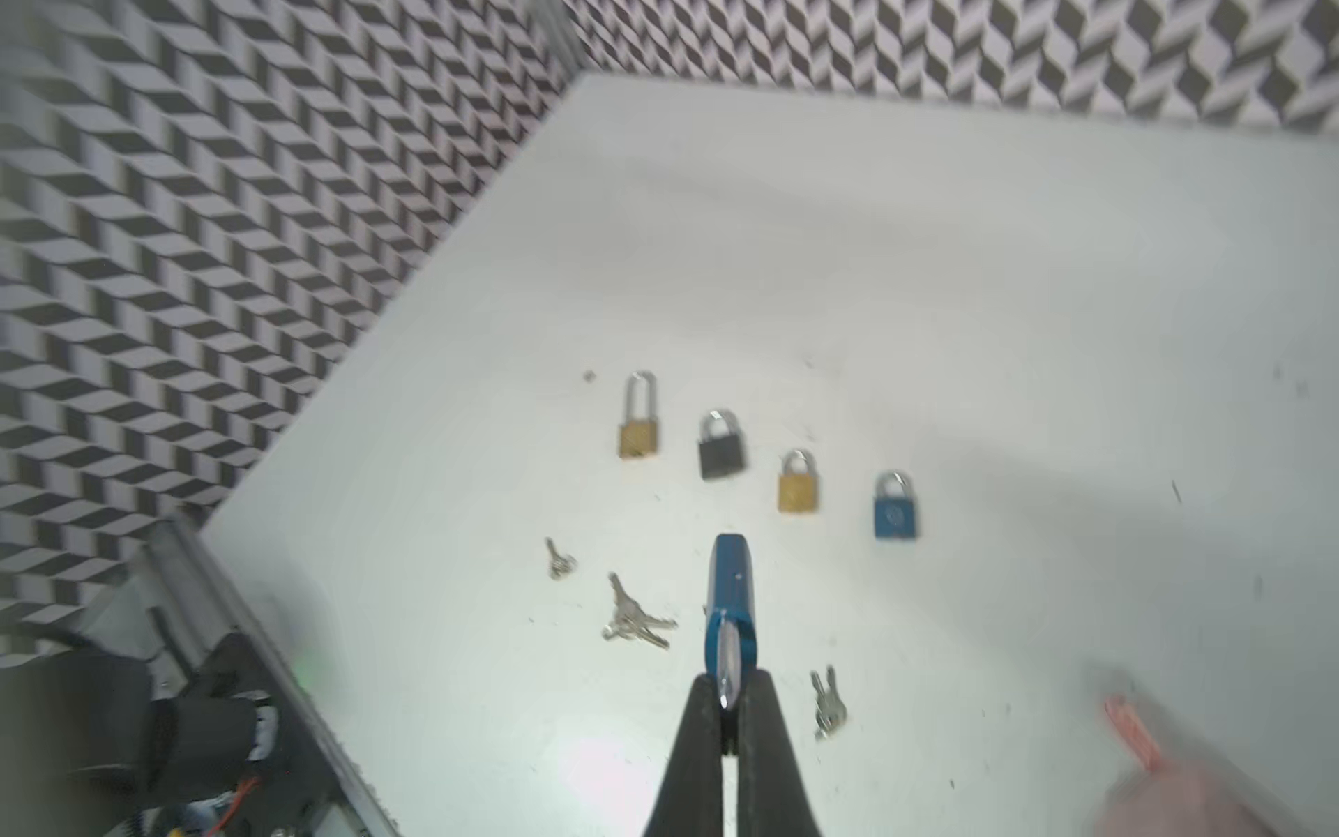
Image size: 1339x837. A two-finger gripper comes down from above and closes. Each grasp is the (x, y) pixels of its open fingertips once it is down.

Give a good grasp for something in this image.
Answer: [[856, 518], [933, 520]]

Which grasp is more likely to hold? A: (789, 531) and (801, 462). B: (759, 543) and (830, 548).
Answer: A

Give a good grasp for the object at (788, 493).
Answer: [[763, 495], [831, 497]]

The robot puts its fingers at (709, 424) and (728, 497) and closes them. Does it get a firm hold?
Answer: Yes

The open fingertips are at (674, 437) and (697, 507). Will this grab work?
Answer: No

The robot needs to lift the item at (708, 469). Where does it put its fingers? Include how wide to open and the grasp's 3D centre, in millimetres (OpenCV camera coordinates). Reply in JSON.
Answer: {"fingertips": [[711, 414], [732, 507]], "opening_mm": 76, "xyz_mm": [4, 11, 353]}

